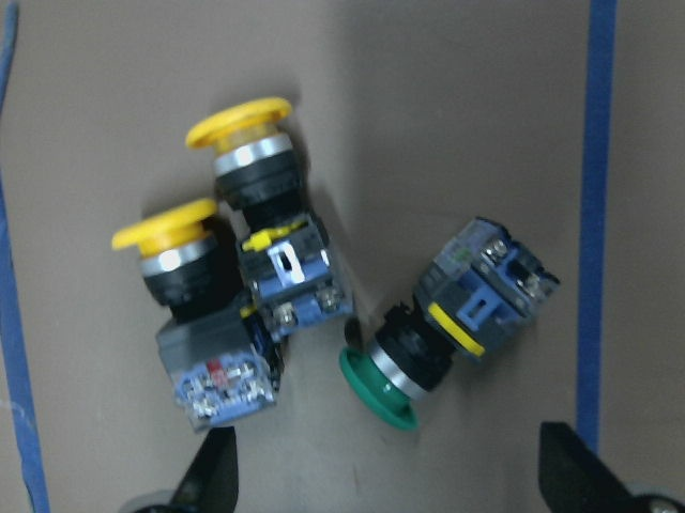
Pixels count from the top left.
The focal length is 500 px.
How far back from the lens is point (551, 394)?
A) 206 mm
B) 130 mm
C) 83 mm
D) 325 mm
Answer: A) 206 mm
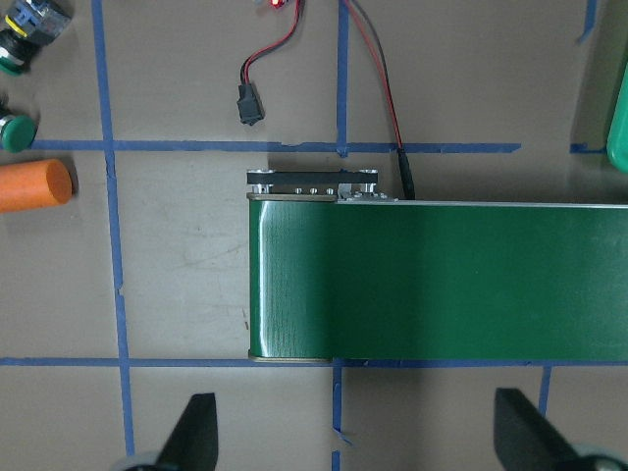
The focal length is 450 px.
How far back from the lens is point (378, 125)?
A) 151 mm
B) 438 mm
C) 307 mm
D) 215 mm
Answer: B) 438 mm
